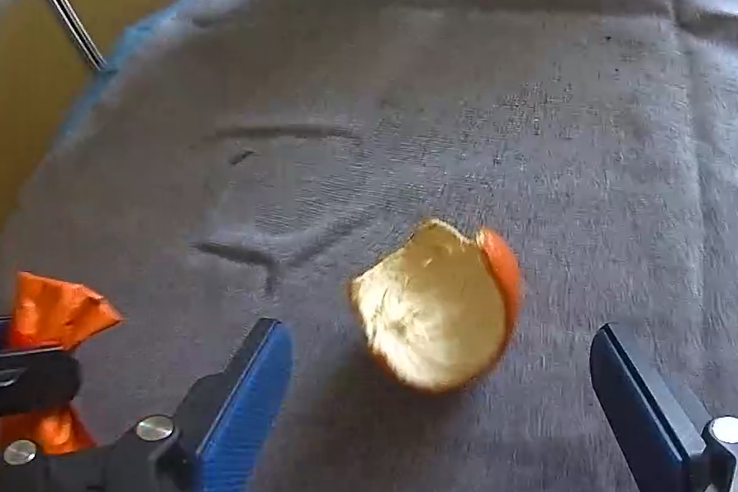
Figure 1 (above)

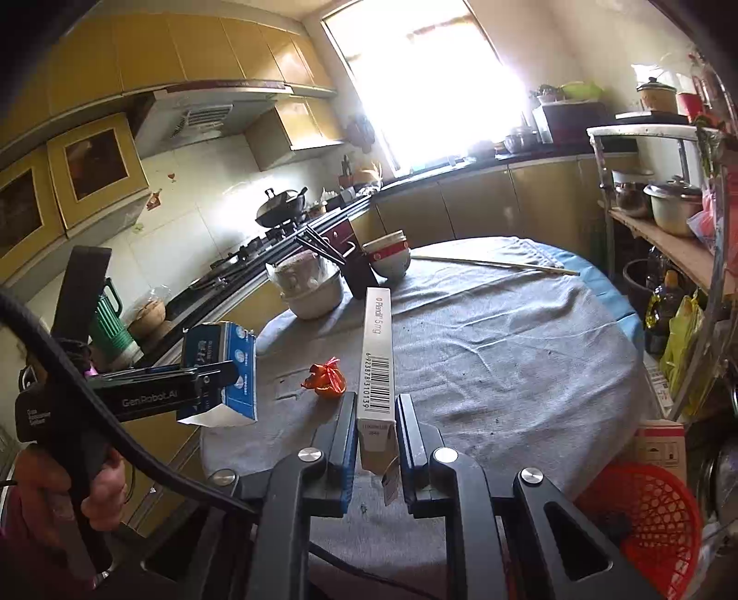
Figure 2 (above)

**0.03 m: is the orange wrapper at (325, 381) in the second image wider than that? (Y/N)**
Y

